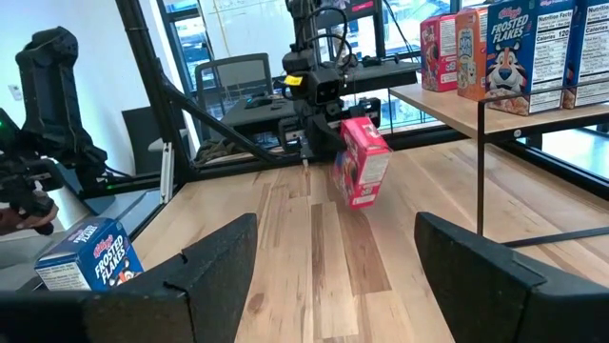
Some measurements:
<question>Seen through the front of a slide of this image, which side holds the blue cereal box at (91, 262), right or left?</question>
<answer>left</answer>
<question>Suppose a toy car drives from the blue cereal box at (91, 262) straight to the photo's right side. Does it have to cross the middle of the photo?</question>
<answer>yes</answer>
